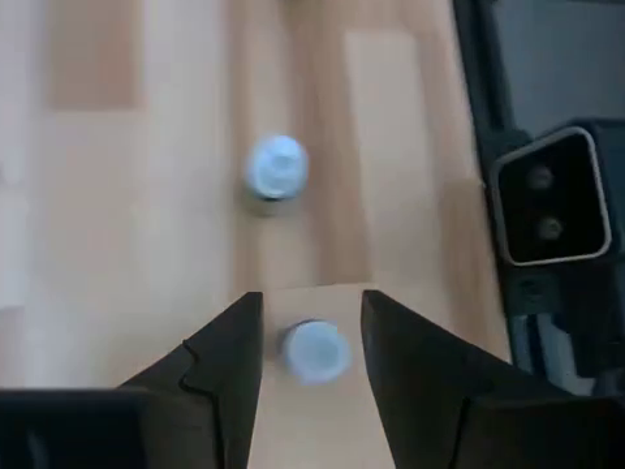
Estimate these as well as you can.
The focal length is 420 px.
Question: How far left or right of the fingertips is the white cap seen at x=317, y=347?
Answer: 1 millimetre right

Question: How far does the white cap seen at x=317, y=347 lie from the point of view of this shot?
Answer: ~121 millimetres

